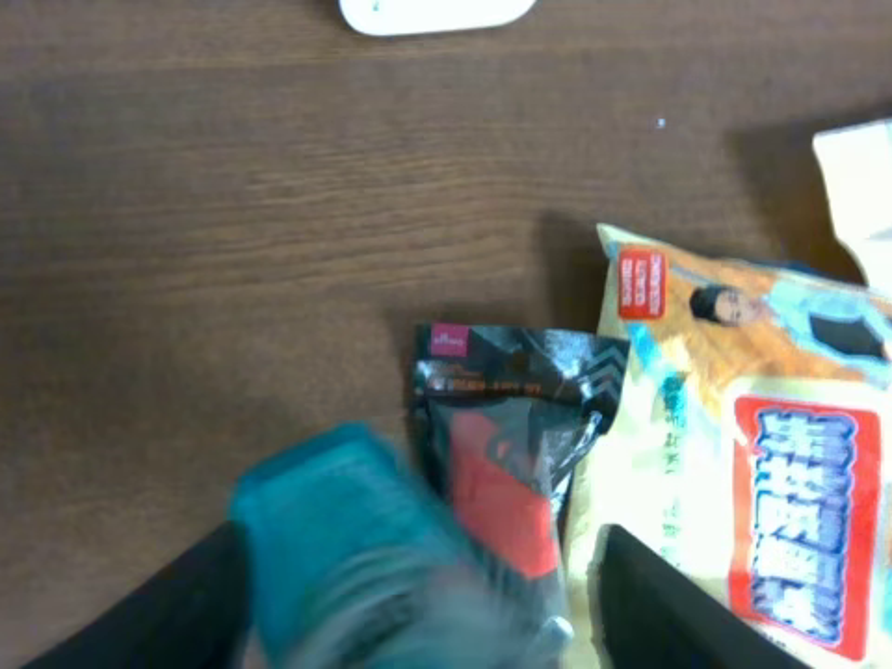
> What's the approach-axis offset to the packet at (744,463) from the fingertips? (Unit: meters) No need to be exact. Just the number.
0.10
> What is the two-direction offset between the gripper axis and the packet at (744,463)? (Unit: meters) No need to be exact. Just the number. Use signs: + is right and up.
[0.11, -0.06]
